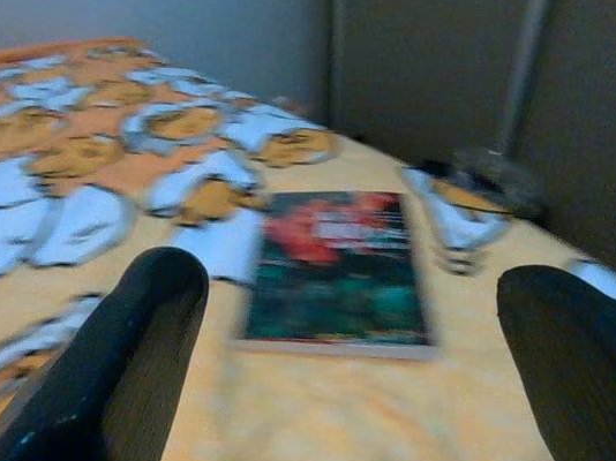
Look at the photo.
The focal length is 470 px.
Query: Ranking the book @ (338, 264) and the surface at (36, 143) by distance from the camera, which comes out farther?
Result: the surface at (36, 143)
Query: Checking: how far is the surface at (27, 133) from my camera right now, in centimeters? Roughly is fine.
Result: 67 centimeters
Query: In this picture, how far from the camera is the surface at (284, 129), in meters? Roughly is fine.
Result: 0.66 meters
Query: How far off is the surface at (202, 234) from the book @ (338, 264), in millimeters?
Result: 130 millimeters
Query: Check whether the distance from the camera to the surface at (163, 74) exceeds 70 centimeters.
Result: yes
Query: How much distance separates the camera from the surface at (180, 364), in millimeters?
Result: 89 millimeters
